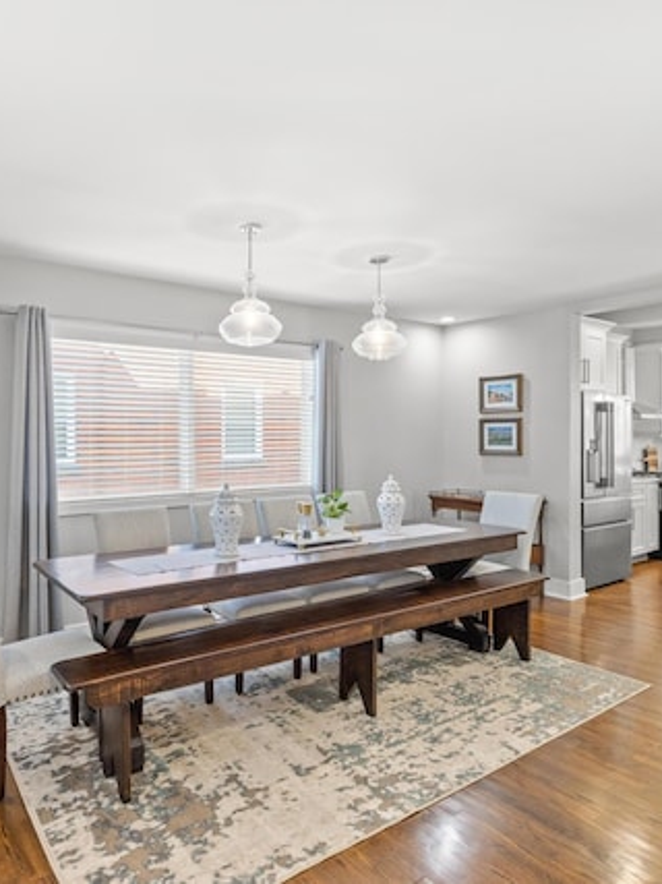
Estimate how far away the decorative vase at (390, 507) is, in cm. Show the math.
Opposite edges: (390, 474), (390, 532)
Real size ≈ 37.4 cm
Apparent size = 532 - 474 = 58 px
Focal length ≈ 620 px
Distance from the camera = focal length * real size / apparent size = 620 * 37.4 / 58 = 399.8 cm
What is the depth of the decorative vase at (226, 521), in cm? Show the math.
Opposite edges: (226, 483), (226, 559)
Real size ≈ 40.5 cm
Apparent size = 559 - 483 = 76 px
Distance from the camera = focal length * real size / apparent size = 620 * 40.5 / 76 = 330.4 cm
